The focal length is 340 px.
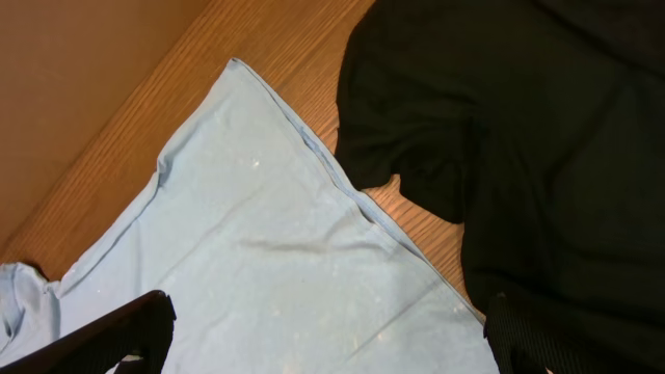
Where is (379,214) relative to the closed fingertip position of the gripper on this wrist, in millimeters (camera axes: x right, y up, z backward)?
(57, 2, -290)

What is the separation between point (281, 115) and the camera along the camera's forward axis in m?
0.425

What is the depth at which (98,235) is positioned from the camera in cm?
48.1

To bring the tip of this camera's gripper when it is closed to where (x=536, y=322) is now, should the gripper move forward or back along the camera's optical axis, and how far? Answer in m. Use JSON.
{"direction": "back", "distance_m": 0.021}

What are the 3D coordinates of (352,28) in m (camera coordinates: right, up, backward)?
(0.029, 0.194, -0.414)

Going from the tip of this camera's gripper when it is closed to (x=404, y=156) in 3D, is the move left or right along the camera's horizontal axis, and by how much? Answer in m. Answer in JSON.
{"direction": "right", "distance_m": 0.082}

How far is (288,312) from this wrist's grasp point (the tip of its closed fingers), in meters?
0.332

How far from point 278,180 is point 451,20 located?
0.890 feet

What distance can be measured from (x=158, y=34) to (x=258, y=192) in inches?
9.97

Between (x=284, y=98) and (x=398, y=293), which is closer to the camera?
(x=398, y=293)

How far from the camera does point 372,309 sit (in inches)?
14.92

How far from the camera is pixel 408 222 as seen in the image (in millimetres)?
378

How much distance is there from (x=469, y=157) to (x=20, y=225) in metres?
0.653

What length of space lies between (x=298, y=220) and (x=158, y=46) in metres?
0.312

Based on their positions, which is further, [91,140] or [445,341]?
[91,140]

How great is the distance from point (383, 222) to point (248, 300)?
0.193 m

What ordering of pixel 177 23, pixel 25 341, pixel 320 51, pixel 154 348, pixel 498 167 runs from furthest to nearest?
pixel 25 341 → pixel 177 23 → pixel 320 51 → pixel 498 167 → pixel 154 348

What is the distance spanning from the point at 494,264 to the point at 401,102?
19.6cm

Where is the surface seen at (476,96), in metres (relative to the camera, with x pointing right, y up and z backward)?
(0.155, 0.095, -0.355)

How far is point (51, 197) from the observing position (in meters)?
0.508

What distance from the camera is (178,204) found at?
0.452 metres

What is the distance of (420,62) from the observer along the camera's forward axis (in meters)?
0.377

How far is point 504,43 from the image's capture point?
1.177ft

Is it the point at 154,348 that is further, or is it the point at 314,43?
the point at 314,43

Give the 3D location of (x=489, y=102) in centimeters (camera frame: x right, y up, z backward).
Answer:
(16.8, 8.7, -35.2)

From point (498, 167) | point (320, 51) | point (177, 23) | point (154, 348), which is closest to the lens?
point (154, 348)

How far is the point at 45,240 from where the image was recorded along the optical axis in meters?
0.505
